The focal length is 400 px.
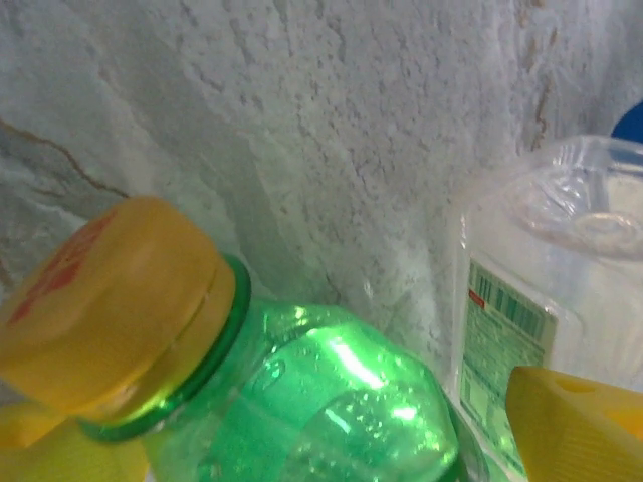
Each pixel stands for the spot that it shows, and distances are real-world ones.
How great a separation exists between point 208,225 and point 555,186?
116 mm

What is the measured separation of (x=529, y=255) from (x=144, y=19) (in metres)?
0.14

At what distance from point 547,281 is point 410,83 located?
0.10m

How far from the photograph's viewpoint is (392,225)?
112 millimetres

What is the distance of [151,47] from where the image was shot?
0.07 m

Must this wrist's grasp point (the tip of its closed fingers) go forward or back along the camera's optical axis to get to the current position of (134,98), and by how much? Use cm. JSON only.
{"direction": "back", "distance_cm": 1.9}

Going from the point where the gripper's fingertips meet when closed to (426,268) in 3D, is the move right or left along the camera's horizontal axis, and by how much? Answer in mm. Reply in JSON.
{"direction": "right", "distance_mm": 30}

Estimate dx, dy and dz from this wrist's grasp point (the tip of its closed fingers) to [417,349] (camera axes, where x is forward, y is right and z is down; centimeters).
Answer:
(4.5, 3.1, 0.3)

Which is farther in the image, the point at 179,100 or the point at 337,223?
the point at 337,223

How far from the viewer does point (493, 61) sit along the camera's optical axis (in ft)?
0.35

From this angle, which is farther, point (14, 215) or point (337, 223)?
point (337, 223)

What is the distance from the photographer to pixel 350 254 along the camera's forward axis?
0.11 m

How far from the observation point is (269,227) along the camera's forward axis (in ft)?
0.32

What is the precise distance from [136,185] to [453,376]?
0.13m

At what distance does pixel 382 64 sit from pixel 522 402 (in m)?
0.08

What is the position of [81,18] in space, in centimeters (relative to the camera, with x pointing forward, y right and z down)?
(6.6, -4.2, -3.8)

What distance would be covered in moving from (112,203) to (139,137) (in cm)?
1.5

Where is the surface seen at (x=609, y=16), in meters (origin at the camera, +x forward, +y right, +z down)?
(0.120, 0.087, -0.069)

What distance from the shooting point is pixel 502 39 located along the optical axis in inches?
4.16

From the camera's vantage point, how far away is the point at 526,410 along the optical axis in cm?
8.4

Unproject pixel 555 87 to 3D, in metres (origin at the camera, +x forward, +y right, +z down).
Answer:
(0.121, 0.071, -0.048)

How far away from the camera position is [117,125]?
2.92 inches

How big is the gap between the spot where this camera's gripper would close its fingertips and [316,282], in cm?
2.9

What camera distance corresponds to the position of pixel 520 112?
118mm

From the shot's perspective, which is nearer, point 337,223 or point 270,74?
point 270,74
